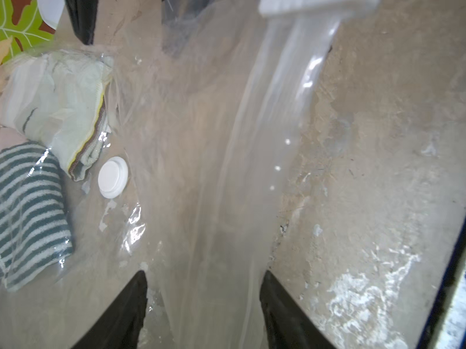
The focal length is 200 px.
If the gripper moved left, as seen from its wrist camera, would that carry it toward the round white valve cap near (112, 175)?
(a) yes (b) no
a
Suppose a camera move to centre the striped towel near (21, 231) is too small. Which side of centre will the striped towel near (21, 231) still be on, right or left?
(a) right (b) left
b
